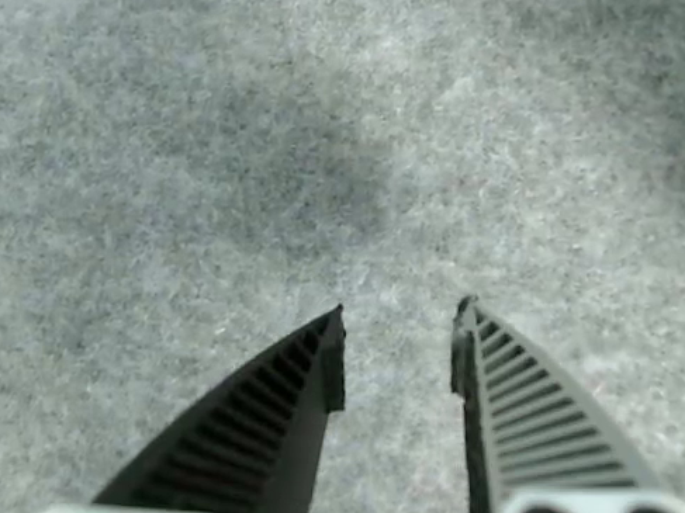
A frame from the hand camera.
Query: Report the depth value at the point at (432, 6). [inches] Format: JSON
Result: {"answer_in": 6.5}
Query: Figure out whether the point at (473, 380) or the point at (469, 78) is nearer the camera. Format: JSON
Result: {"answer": "point at (473, 380)"}
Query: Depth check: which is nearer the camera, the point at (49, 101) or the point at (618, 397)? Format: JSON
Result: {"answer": "point at (618, 397)"}
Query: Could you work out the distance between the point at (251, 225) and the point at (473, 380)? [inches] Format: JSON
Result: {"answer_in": 3.6}
